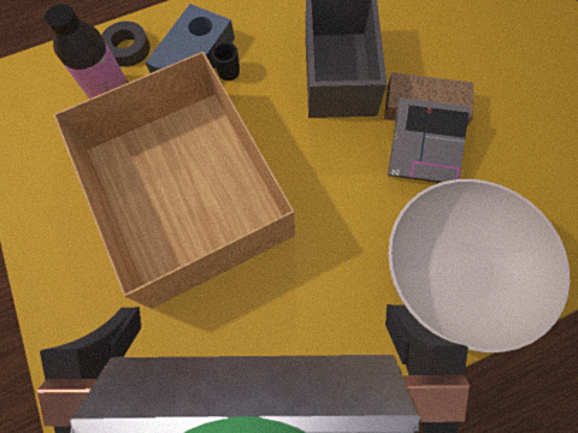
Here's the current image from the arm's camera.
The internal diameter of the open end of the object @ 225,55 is 2.6 cm.
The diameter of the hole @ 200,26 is 3.2 cm.
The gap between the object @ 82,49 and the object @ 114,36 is 1.4 cm.
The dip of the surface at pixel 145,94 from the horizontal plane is 90°.
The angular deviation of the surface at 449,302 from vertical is 85°.
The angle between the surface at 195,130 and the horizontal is 0°.
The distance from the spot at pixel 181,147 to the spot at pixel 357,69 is 25.2 cm.
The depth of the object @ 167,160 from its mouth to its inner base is 7.7 cm.
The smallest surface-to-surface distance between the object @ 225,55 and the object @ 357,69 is 8.7 cm.
